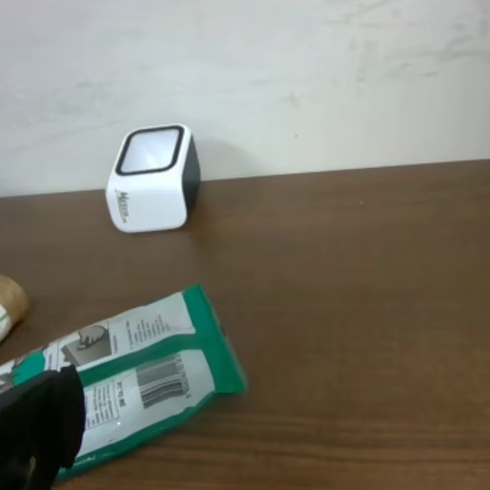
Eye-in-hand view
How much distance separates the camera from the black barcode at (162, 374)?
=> That's 12.5 inches.
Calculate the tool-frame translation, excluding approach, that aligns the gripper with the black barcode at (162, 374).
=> Move 3.7 inches left and 5.9 inches down.
